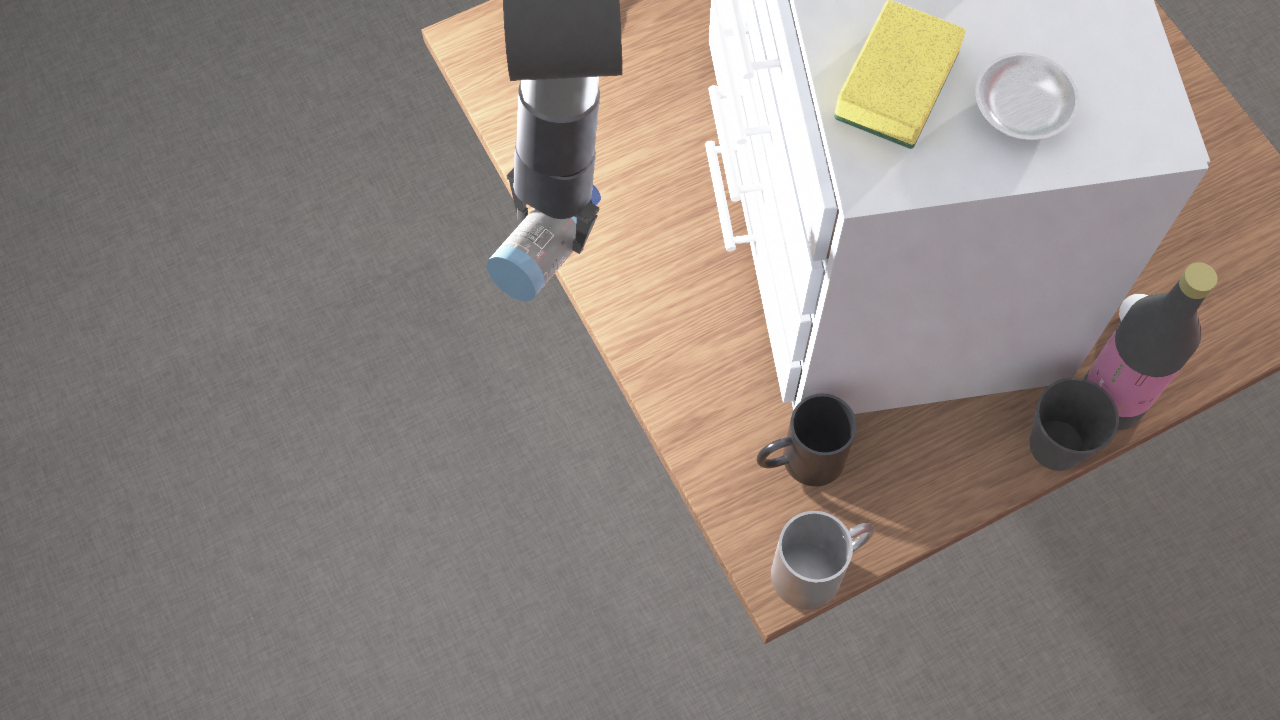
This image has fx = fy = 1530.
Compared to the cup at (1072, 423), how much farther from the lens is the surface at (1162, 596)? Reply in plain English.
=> 2.7 feet behind.
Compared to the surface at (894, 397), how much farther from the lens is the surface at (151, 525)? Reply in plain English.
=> 3.0 feet behind.
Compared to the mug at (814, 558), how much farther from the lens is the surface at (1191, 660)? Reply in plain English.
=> 2.8 feet behind.
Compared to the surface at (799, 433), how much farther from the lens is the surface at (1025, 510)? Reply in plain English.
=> 2.9 feet behind.
